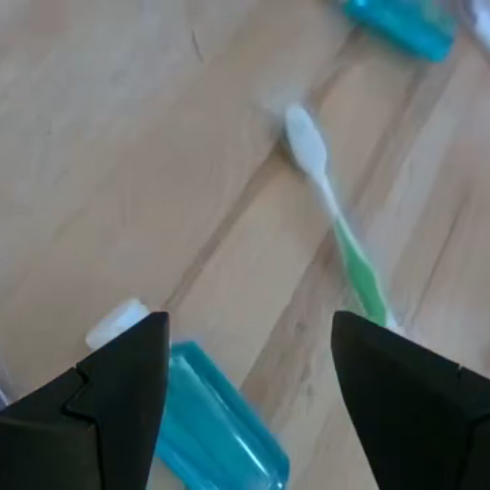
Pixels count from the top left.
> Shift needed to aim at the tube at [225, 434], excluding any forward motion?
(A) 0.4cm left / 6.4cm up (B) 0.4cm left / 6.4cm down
B
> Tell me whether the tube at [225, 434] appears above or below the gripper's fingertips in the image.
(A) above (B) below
B
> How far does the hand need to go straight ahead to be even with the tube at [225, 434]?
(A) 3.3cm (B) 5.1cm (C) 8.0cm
A
